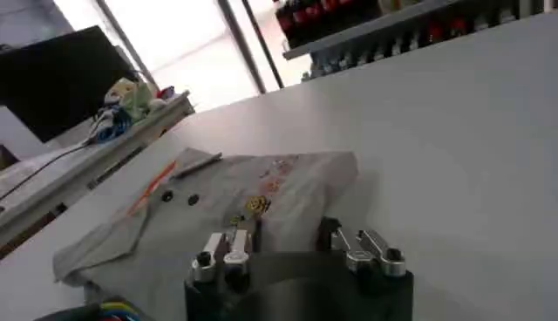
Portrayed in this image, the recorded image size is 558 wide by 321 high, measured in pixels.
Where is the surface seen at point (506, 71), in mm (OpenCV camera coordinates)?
(230, -96, 292)

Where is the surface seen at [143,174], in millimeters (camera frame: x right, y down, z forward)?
(-263, 17, 545)

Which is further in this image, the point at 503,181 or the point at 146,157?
the point at 146,157

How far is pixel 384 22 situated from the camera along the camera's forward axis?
1.100 metres

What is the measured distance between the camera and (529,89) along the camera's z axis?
0.254 metres

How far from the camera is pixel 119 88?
1252 millimetres

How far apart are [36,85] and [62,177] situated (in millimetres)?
532

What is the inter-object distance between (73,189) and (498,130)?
3.587 ft

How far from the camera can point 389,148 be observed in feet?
0.887

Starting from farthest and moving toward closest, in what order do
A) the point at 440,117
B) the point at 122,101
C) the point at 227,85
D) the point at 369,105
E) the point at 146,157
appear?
the point at 227,85 → the point at 122,101 → the point at 146,157 → the point at 369,105 → the point at 440,117

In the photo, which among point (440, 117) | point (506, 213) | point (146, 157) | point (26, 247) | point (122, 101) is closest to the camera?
point (506, 213)

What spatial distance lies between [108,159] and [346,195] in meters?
1.019

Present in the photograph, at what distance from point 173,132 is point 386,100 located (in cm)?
55.0

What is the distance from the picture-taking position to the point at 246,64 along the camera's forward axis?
7.297ft

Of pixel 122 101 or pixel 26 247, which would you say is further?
pixel 122 101

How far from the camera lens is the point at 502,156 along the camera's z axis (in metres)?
0.204

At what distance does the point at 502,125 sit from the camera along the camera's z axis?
0.231m

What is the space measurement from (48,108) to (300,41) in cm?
110.1

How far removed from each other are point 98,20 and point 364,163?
3.327 m

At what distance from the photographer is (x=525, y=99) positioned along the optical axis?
9.67 inches

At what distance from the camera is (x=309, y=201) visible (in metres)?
0.211

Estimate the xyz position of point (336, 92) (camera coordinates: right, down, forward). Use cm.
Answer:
(8.5, -11.5, 45.5)

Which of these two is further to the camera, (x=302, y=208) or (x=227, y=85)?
(x=227, y=85)
